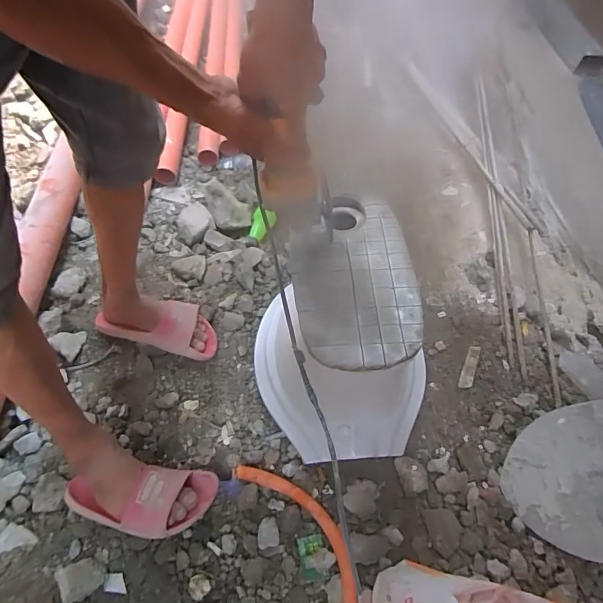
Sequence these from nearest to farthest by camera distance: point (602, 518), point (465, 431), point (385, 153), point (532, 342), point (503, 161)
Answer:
point (602, 518)
point (465, 431)
point (532, 342)
point (503, 161)
point (385, 153)

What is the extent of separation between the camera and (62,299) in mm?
927

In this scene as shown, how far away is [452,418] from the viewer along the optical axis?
2.731 ft

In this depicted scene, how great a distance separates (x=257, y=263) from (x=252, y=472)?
1.551 feet

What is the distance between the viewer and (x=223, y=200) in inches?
41.86

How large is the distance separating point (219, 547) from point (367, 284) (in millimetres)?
486

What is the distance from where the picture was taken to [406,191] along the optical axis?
1231 mm

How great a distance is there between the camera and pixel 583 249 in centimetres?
98.2

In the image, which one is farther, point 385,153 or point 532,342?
point 385,153

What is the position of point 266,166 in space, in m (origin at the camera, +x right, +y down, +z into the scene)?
(-0.044, -0.171, 0.546)

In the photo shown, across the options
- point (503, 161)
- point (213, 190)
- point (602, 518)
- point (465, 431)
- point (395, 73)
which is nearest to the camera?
point (602, 518)

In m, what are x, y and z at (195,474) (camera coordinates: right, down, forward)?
(-0.169, 0.276, 0.689)

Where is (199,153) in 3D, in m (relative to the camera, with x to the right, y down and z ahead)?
(-0.289, -0.421, 1.227)

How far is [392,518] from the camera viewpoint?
72.6 cm

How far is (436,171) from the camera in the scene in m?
1.22

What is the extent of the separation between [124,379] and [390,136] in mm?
1063

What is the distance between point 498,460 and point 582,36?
1.24 meters

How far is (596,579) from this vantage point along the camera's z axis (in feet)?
2.17

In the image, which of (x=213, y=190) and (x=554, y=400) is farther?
(x=213, y=190)

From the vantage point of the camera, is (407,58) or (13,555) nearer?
(13,555)

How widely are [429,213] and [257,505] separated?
2.708 feet

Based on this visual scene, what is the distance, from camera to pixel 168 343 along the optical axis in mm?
853

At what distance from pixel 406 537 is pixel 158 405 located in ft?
1.64
